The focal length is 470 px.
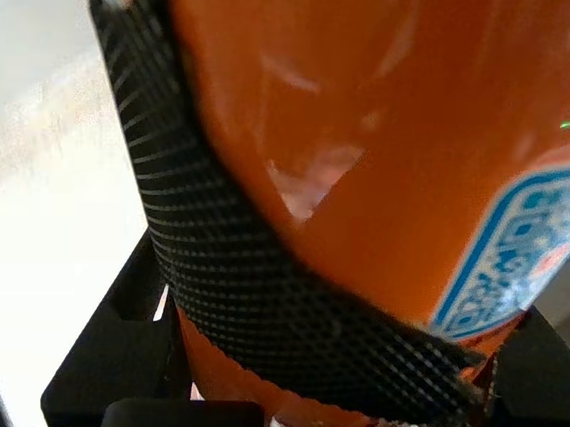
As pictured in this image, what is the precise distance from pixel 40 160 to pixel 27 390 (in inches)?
9.23

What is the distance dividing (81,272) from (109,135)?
0.489 ft

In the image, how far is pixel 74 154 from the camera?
49.0cm

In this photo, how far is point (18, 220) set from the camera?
470mm

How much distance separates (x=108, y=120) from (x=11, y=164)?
0.114m

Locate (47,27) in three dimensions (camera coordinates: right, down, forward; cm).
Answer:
(-21.7, -17.0, 41.3)

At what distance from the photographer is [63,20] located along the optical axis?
418mm

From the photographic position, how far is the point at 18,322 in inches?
17.00

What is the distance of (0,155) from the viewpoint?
1.593ft

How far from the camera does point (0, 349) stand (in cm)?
42.5

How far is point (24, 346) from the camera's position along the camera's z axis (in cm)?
42.3

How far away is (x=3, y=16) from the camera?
1.244 ft

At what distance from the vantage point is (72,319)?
1.402 ft

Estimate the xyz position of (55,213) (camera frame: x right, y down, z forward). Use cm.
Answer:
(-23.5, 0.0, 46.8)

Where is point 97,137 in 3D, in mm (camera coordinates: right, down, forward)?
(-202, -82, 494)
